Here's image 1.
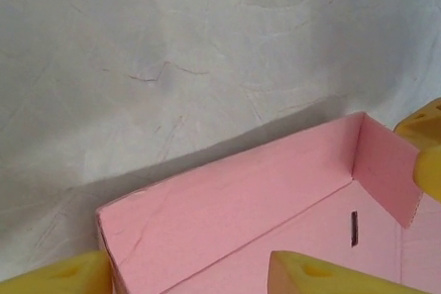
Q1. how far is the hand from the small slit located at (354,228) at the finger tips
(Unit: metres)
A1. 0.149

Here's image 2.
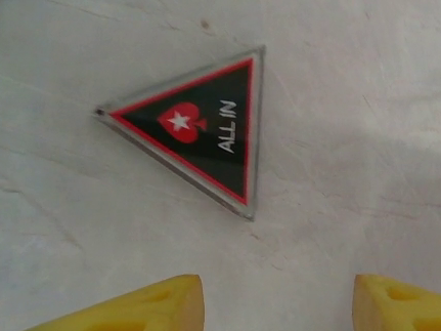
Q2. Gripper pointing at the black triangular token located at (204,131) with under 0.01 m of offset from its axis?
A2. no

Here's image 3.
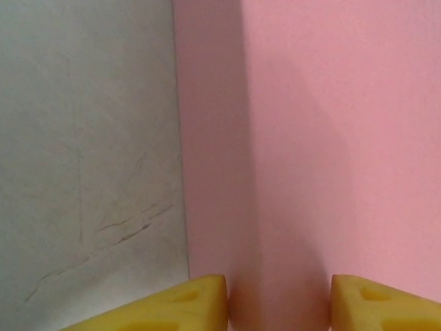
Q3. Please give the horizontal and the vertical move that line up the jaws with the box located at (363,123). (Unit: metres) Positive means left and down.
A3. [-0.021, -0.033]

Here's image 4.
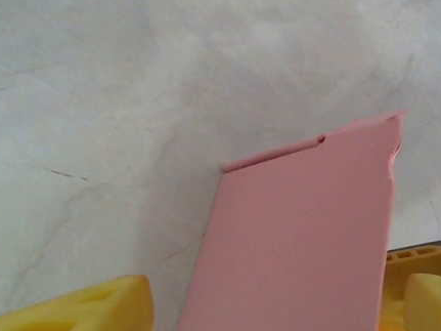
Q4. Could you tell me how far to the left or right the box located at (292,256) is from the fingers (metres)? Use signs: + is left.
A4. -0.007

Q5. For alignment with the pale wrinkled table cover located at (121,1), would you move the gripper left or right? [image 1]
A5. left

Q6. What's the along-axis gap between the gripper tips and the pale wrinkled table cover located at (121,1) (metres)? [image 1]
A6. 0.052

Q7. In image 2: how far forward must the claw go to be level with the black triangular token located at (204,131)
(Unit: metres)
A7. 0.067

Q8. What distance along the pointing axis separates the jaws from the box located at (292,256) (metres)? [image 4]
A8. 0.064

